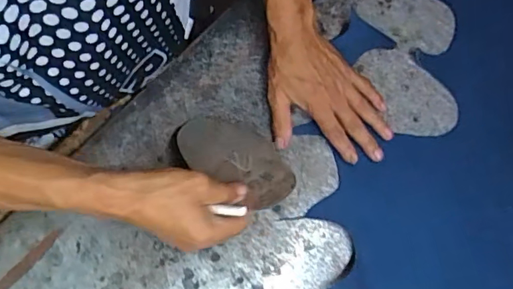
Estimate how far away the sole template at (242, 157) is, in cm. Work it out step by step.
Edges: (185, 123), (289, 194)
Physical span ≈ 13.4 cm
Apparent span = √((289 − 185)² + (194 − 123)²) = 126 px
Focal length ≈ 480 px
Distance from the camera = focal length × physical span / apparent span = 480 × 13.4 / 126 = 51.0 cm
